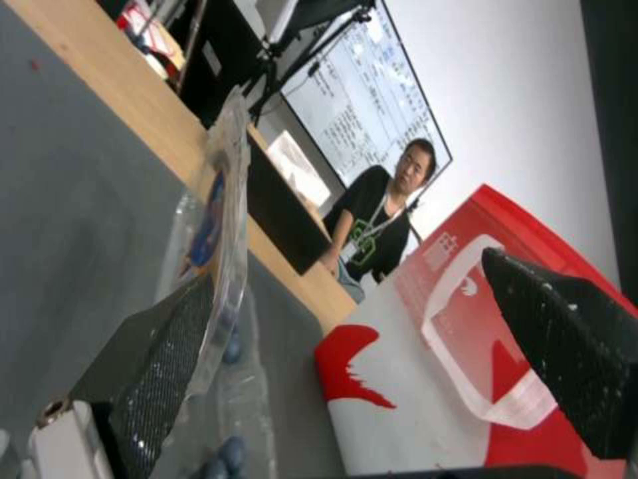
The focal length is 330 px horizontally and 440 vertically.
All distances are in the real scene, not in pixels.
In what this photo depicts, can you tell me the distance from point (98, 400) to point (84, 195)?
0.810 ft

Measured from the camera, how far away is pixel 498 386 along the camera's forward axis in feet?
0.912

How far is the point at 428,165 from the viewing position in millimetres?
1860

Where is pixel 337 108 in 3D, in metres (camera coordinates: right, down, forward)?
(0.154, -0.785, 2.515)

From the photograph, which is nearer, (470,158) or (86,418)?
(86,418)

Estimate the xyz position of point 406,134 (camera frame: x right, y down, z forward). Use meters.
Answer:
(0.737, -0.685, 2.711)

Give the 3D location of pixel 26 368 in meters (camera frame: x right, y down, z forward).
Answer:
(-0.148, 0.047, 0.163)

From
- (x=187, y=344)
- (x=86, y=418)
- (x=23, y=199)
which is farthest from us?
(x=23, y=199)

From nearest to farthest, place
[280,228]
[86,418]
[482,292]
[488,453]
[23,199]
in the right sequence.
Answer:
[86,418] → [23,199] → [488,453] → [482,292] → [280,228]

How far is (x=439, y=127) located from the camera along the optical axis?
272.5cm

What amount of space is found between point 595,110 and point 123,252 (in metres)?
3.891

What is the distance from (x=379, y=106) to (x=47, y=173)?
255.1 centimetres

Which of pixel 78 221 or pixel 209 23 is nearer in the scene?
pixel 78 221

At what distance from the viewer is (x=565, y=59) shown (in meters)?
2.688

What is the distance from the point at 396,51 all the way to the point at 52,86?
8.160 ft

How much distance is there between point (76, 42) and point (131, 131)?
0.348 feet

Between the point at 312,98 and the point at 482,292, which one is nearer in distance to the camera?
the point at 482,292

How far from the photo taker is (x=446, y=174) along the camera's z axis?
2905 millimetres

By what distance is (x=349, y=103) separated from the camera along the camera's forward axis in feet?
8.258

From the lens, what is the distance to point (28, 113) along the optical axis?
258 mm

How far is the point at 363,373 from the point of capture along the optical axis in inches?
15.22

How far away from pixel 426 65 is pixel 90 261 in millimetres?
2722

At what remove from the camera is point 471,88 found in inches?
104.91
